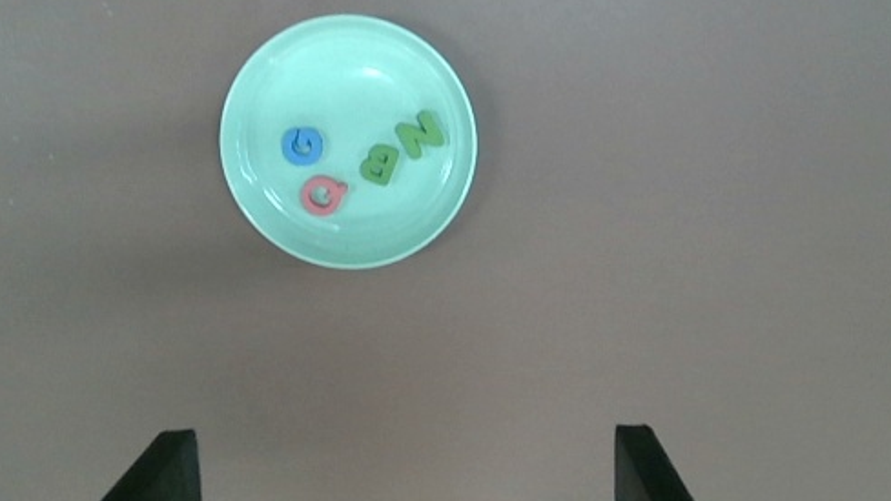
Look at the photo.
The estimated width of the pale mint plate near column 347, row 130 is 19.8 cm.
Measured from the camera, the pale mint plate near column 347, row 130 is 56.7 cm away.
